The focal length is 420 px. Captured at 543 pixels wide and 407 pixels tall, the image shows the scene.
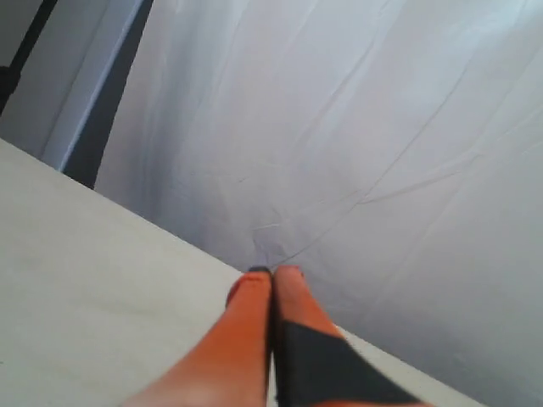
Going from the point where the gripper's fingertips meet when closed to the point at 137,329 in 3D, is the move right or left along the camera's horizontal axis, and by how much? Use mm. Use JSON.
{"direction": "left", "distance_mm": 158}

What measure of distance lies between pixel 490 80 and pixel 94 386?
0.73 metres

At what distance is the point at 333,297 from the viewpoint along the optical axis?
901 mm

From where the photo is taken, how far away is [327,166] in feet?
2.68

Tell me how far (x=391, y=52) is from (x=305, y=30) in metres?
0.16

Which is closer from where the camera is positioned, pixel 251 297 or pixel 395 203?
pixel 251 297

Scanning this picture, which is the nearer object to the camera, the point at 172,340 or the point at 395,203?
the point at 172,340

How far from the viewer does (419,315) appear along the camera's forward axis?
0.87m

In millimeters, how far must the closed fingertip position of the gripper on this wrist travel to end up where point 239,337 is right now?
41

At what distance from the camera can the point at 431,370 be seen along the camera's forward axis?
0.89 metres

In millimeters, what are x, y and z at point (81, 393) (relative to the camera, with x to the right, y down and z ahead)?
(-176, 195, 393)

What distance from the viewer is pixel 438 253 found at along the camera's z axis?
2.691 ft

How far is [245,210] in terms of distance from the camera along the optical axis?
0.88 metres

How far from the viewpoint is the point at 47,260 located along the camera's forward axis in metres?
0.51

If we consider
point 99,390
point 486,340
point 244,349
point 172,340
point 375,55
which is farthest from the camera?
point 486,340

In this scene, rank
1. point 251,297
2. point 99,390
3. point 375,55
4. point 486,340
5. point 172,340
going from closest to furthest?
point 251,297
point 99,390
point 172,340
point 375,55
point 486,340

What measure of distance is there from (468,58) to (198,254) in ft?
1.87

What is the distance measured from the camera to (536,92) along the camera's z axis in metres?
0.71

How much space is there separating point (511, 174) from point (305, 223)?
1.262ft

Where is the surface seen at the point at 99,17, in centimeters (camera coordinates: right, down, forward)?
(-44.1, -43.4, 109.2)

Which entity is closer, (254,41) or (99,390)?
(99,390)

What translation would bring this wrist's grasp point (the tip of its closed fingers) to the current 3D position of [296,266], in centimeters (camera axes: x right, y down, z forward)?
(5.5, 14.5, 77.9)

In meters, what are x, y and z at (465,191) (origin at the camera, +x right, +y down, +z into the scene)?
(0.360, 0.012, 0.776)

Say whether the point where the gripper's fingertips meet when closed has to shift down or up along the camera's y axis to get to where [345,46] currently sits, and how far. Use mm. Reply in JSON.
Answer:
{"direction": "up", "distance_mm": 278}

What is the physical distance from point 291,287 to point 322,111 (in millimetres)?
711

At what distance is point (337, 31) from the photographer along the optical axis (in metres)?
0.74

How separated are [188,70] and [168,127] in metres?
0.12
